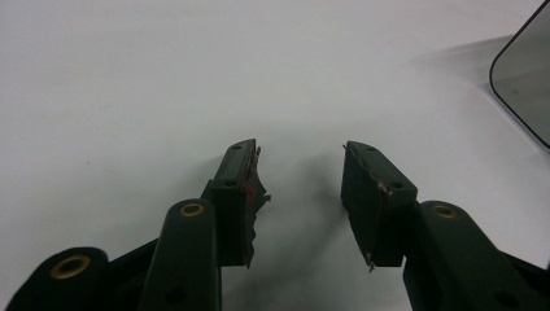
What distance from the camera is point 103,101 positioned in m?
0.13

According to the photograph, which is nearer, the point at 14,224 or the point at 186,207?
the point at 186,207

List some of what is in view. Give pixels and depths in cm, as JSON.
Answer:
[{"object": "box", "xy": [528, 91], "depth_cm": 13.1}]

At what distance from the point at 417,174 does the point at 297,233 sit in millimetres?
59

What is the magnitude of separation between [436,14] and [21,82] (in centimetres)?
23.7

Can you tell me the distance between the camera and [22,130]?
0.12m

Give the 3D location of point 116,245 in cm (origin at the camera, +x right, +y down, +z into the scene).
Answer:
(-5.5, 3.1, 9.7)

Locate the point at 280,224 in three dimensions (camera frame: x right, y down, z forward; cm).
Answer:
(0.2, 2.6, 10.5)

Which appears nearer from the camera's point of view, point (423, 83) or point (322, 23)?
point (423, 83)

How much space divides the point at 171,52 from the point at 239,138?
0.214ft

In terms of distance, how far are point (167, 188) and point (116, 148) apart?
0.03 metres

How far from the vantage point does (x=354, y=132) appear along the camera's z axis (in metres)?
0.13

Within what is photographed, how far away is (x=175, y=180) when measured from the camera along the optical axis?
0.11 metres

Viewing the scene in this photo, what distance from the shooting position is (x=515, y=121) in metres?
0.14

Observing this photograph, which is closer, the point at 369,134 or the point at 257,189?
the point at 257,189

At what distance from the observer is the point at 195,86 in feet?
0.45

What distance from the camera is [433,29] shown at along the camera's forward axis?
0.17 meters

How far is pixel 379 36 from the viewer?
0.17 m
